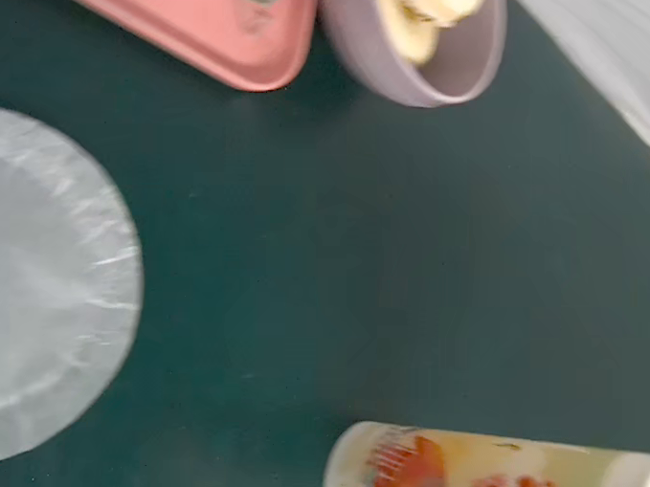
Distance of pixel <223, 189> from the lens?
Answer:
Roughly 31.2 centimeters.
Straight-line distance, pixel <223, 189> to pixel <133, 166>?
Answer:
Roughly 4.6 centimeters.
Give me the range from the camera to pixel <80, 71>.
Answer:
Roughly 26.9 centimeters.
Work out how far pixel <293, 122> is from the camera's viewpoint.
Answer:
Roughly 34.5 centimeters.
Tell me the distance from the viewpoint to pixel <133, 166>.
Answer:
Roughly 28.2 centimeters.
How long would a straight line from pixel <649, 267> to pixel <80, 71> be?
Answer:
Roughly 64.0 centimeters.
